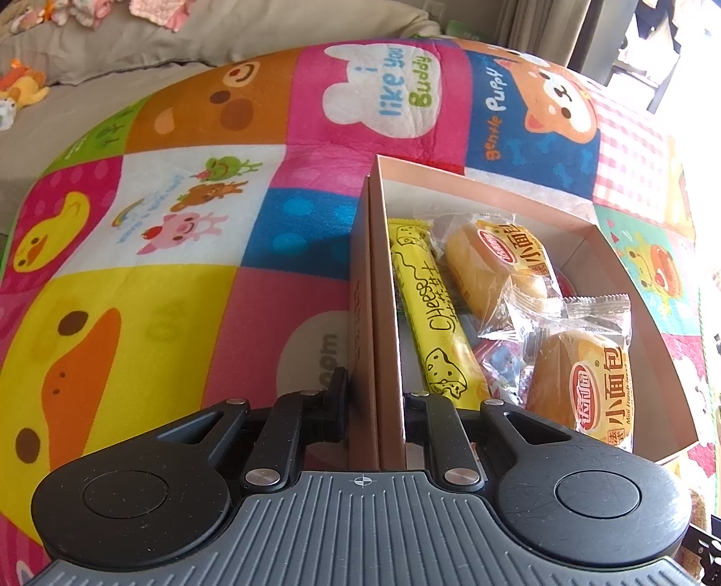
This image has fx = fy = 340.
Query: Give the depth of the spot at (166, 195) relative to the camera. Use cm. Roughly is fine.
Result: 28 centimeters.
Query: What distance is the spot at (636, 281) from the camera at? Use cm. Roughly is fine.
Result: 33 centimeters.
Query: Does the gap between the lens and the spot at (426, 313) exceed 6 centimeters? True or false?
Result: True.
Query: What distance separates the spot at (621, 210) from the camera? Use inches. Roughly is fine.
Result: 15 inches.
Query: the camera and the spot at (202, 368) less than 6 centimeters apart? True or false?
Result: False.
